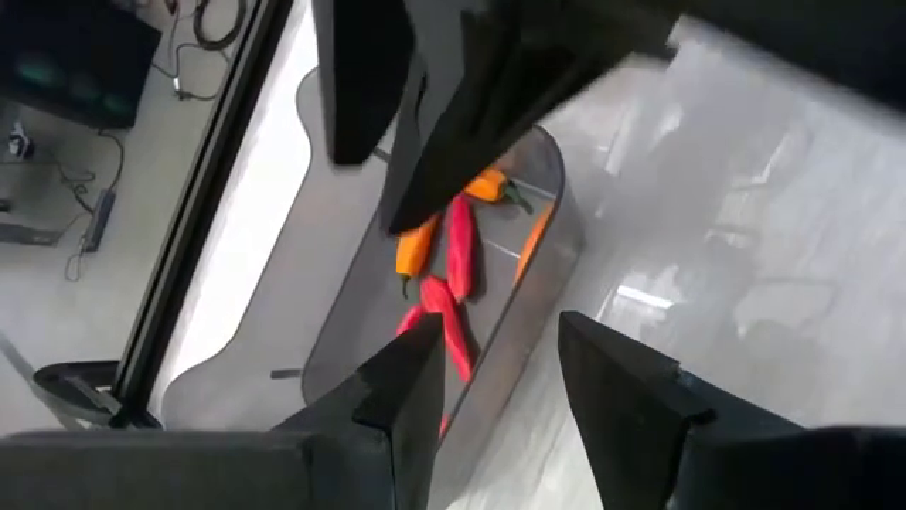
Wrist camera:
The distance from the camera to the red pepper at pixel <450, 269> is 24cm.
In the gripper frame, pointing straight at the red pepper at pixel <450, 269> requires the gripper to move down.
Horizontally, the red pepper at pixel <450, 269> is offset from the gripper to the left.
